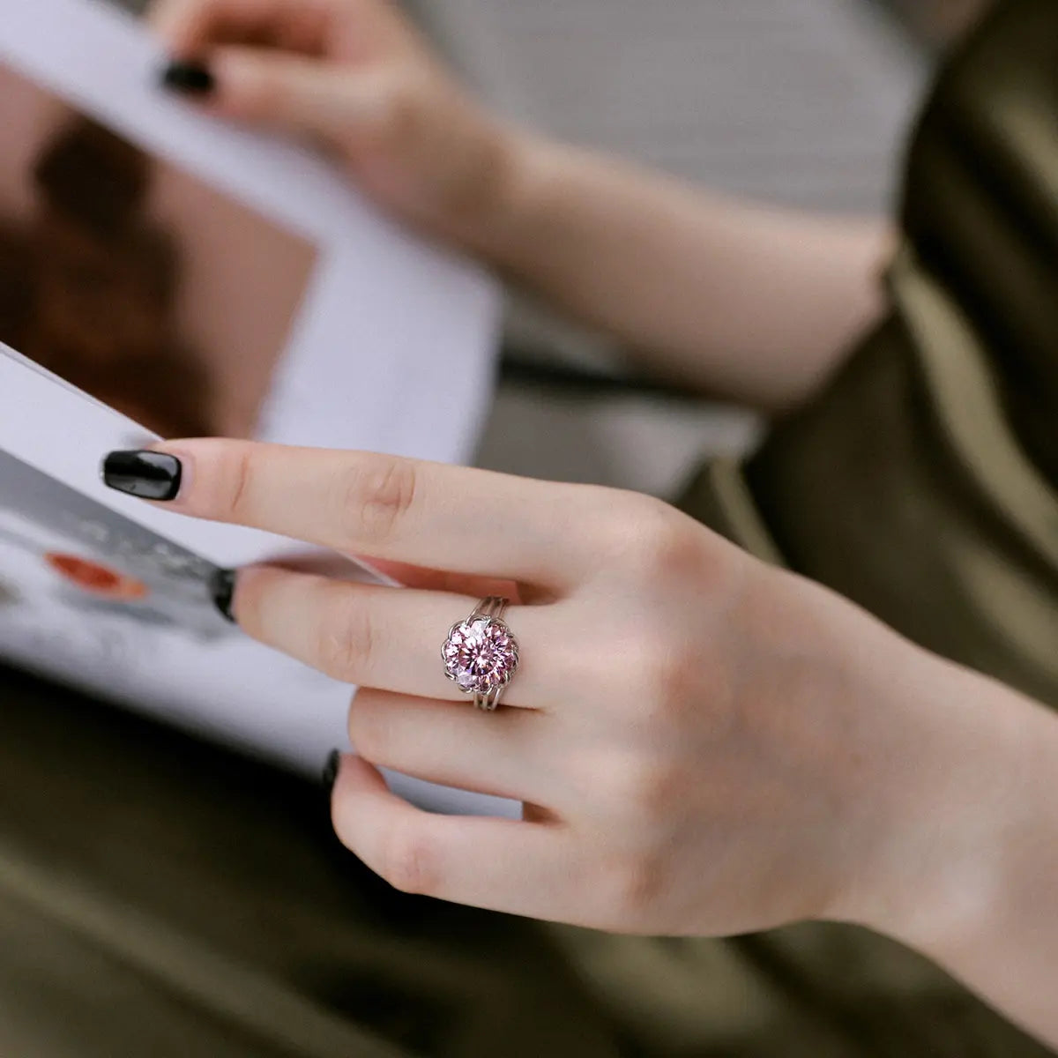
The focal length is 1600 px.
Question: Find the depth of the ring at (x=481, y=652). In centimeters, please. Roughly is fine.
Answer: 28 cm

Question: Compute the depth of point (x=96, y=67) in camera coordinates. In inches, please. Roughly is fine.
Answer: 16 in

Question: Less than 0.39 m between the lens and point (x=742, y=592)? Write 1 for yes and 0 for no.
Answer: 1

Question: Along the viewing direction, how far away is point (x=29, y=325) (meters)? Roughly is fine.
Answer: 0.34 m

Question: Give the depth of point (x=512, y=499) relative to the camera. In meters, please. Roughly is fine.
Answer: 0.29 m

